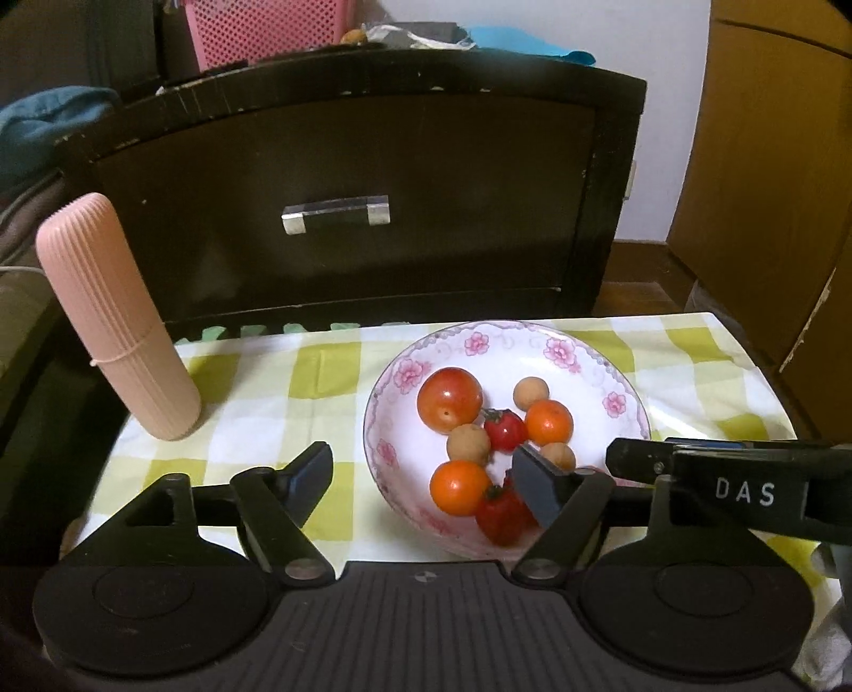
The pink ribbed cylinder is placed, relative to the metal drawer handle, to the left in this shot.
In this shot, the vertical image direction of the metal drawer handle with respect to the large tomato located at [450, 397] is up.
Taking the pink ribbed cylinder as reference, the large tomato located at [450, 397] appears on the right side in the photo.
